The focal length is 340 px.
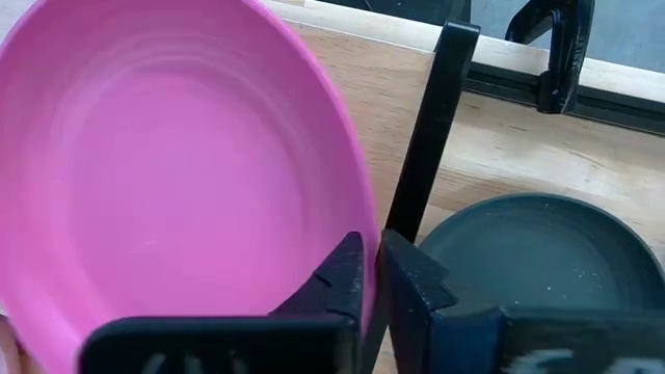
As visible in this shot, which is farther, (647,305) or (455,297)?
(647,305)

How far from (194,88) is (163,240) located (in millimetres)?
72

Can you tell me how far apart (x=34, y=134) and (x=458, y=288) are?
0.643 feet

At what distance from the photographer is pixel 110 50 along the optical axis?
0.465 ft

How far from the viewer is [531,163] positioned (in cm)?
26.7

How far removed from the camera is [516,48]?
25.0 cm

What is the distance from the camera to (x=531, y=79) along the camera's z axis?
24.5cm

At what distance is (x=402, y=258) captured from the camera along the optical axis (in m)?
0.08

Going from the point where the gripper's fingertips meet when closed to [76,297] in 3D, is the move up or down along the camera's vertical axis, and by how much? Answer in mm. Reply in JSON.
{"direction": "down", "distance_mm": 38}

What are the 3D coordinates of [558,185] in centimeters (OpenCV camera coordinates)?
(17.4, -0.1, 26.6)

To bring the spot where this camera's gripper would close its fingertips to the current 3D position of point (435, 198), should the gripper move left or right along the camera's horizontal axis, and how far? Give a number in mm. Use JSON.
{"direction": "right", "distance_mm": 71}

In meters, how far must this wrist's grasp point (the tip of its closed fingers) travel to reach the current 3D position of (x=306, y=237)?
0.03

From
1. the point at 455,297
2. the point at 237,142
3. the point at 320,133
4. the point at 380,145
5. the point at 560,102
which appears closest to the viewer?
the point at 455,297

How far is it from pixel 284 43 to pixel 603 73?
24.7cm

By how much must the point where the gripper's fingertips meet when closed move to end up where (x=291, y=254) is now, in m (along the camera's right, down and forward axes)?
(-0.030, 0.009, 0.028)

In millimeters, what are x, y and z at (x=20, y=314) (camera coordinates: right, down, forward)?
(-152, 61, 159)

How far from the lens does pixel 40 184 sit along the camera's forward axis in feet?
0.54

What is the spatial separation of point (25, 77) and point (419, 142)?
6.72 inches

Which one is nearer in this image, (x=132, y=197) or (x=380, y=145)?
(x=132, y=197)

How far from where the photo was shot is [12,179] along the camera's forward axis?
16.0 centimetres

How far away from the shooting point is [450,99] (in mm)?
104

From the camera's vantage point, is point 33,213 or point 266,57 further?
point 33,213

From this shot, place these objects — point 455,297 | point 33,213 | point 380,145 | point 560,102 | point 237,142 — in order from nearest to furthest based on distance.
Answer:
point 455,297 < point 237,142 < point 33,213 < point 560,102 < point 380,145

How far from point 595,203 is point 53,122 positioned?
0.36 meters

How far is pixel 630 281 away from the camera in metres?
0.25

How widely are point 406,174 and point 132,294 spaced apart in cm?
14.7

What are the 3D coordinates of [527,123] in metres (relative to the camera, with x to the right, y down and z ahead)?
(0.148, -0.050, 0.263)
